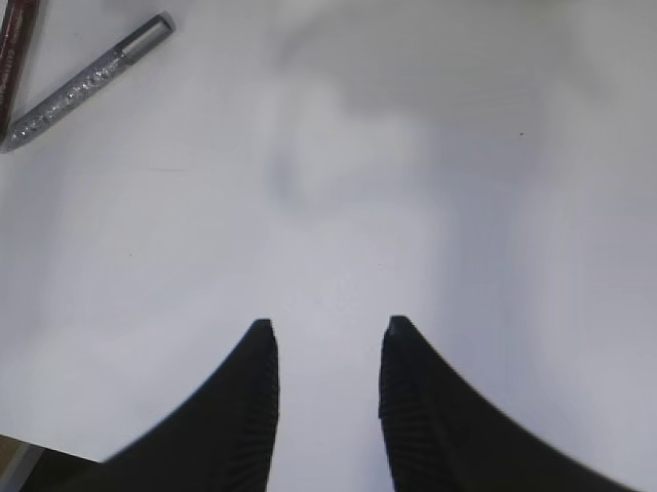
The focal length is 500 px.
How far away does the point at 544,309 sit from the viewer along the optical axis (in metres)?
0.307

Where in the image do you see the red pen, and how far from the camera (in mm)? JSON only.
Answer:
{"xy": [11, 46], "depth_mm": 305}

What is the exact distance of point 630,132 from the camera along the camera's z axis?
28.9 centimetres

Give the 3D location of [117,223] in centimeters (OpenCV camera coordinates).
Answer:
(-13.7, -0.2, 32.4)

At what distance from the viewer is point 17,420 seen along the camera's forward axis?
0.351 metres

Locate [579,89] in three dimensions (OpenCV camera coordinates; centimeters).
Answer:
(14.1, -7.8, 28.8)

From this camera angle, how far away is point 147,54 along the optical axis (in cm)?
30.8

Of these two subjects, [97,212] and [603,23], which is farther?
[97,212]

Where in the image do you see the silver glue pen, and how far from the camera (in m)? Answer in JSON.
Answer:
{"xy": [87, 83], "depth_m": 0.302}

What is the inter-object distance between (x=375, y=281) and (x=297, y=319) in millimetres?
56

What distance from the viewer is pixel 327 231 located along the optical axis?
31.2cm

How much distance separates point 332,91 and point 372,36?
39 mm

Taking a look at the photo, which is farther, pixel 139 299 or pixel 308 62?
pixel 139 299

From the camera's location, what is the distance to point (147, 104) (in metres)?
0.312

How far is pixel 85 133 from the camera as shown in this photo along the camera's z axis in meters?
0.318

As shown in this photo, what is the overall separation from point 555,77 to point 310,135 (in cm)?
14.4

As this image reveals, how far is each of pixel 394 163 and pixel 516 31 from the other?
0.100 meters

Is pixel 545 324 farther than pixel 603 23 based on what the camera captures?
Yes

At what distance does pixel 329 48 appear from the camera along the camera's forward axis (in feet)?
0.976
